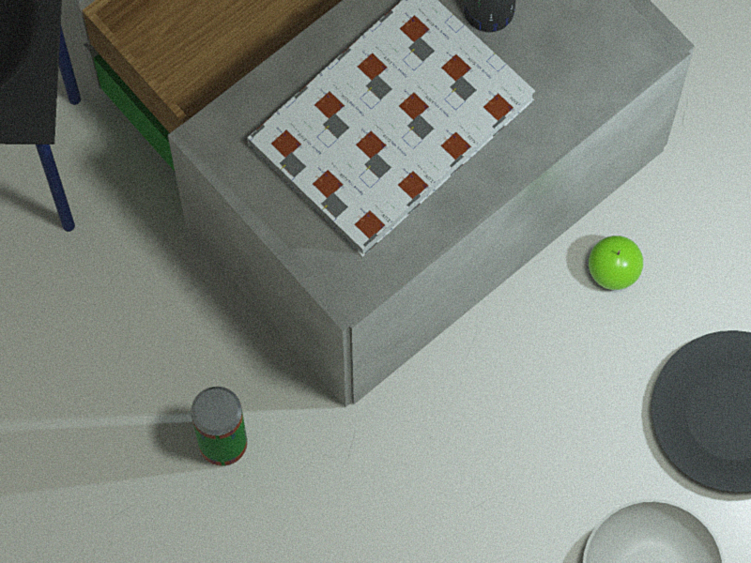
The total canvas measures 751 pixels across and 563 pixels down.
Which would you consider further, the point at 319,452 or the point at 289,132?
the point at 319,452

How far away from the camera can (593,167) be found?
280.2 cm

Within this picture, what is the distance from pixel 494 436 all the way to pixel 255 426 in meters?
0.260

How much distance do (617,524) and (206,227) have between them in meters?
0.545

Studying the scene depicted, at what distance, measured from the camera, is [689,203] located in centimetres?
295.3

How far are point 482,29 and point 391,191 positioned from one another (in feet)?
0.680

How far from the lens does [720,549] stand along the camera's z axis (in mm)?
2786

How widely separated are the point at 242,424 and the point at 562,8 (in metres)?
0.549

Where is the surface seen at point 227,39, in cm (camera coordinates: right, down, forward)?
(-16.0, -26.2, 285.5)

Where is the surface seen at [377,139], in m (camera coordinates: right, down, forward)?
(0.002, -0.144, 2.658)

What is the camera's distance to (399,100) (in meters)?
2.671

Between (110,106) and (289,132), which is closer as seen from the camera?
(289,132)

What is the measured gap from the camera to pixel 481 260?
2772 mm

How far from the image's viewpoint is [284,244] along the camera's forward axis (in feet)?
8.680

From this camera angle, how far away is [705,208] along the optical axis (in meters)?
2.951

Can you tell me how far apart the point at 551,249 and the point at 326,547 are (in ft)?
1.384

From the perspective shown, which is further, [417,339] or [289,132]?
[417,339]

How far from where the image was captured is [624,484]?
2.848m

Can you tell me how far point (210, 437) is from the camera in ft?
8.999

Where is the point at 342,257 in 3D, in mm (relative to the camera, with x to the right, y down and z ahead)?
(-33, -24, 2642)

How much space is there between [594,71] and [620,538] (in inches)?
19.90
